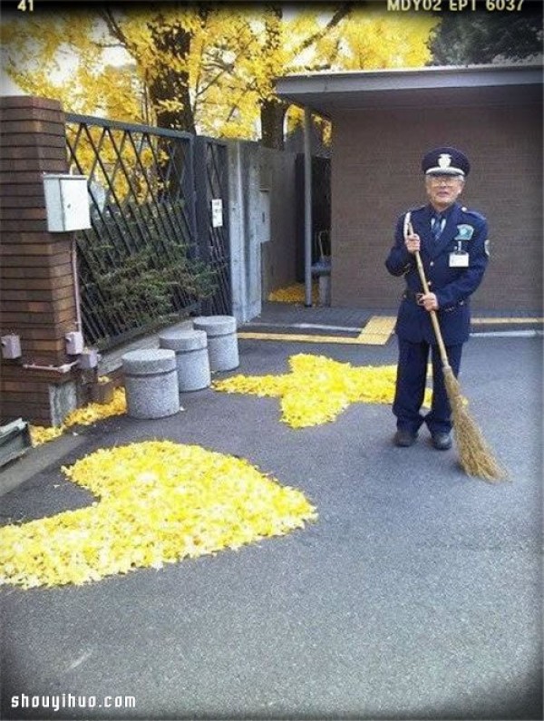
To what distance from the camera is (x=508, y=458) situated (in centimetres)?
423

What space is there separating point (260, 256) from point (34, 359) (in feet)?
16.9

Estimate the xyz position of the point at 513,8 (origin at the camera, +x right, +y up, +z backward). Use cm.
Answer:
(126, 183, -350)

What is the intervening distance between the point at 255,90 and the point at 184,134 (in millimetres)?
4860

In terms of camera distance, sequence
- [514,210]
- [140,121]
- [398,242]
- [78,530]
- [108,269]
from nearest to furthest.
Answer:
[78,530] < [398,242] < [108,269] < [514,210] < [140,121]

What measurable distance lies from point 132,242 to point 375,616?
14.2ft

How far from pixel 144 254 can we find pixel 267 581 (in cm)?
385

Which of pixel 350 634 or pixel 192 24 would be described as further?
pixel 192 24

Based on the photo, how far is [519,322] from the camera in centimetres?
838

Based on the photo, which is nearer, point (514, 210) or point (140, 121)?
point (514, 210)

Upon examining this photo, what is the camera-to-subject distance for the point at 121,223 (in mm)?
5930

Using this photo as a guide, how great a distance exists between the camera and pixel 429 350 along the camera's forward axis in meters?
4.50

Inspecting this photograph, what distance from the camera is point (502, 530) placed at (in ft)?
10.9

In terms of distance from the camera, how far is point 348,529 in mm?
3354

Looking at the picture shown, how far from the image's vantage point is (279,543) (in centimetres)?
321

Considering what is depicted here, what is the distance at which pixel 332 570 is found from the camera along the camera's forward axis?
2.99 meters

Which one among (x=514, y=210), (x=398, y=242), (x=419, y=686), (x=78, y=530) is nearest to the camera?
(x=419, y=686)

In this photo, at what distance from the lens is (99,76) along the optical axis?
33.0 feet

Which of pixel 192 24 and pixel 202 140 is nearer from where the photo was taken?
pixel 202 140

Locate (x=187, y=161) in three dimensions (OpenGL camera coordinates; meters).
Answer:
(-0.92, 2.15, -7.27)

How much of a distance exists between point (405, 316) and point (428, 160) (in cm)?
98

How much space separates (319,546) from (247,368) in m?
3.47

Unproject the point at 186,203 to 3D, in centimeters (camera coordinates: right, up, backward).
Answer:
(-93, 170, -728)
